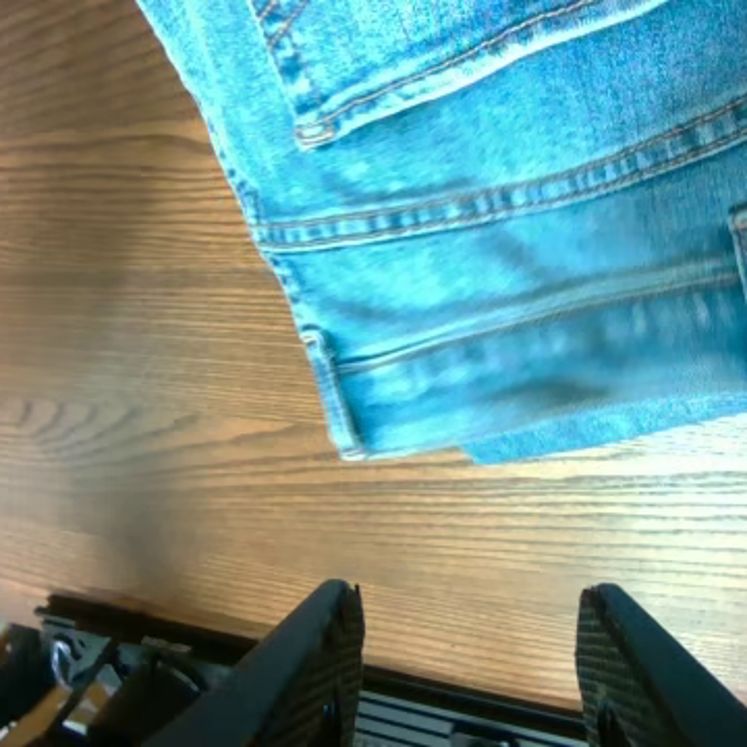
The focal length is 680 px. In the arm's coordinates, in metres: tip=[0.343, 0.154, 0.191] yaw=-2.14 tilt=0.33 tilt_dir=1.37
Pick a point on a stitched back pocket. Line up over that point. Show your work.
Stitched back pocket: at (374, 54)
Spot straight below the gripper: (626, 210)
Gap right in the picture ≈ -0.095 m
Gap up in the picture ≈ 0.051 m
Picture right, in the arm's axes = (cos(yaw), sin(yaw)) = (cos(-2.14), sin(-2.14)) = (-0.539, -0.842)
Picture up, in the arm's axes = (-sin(yaw), cos(yaw)) = (0.842, -0.539)
Move = gap right · picture right + gap up · picture up = -0.095 · (-0.539, -0.842) + 0.051 · (0.842, -0.539) = (0.094, 0.053) m
New position = tip + move = (0.343, 0.154) + (0.094, 0.053) = (0.437, 0.207) m
Length of the move = √(0.094² + 0.053²) = 0.108 m
Lined up already (within 0.02 m)? 0.108 ≥ 0.02, so no
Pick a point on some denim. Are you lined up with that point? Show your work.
Denim: at (559, 183)
Spot straight below the gripper: (626, 210)
Gap right in the picture ≈ -0.025 m
Gap up in the picture ≈ 0.008 m
Picture right, in the arm's axes = (cos(yaw), sin(yaw)) = (cos(-2.14), sin(-2.14)) = (-0.539, -0.842)
Picture up, in the arm's axes = (-sin(yaw), cos(yaw)) = (0.842, -0.539)
Move = gap right · picture right + gap up · picture up = -0.025 · (-0.539, -0.842) + 0.008 · (0.842, -0.539) = (0.020, 0.017) m
New position = tip + move = (0.343, 0.154) + (0.020, 0.017) = (0.363, 0.171) m
Length of the move = √(0.020² + 0.017²) = 0.026 m
Lined up (within 0.02 m)? 0.026 ≥ 0.02, so no
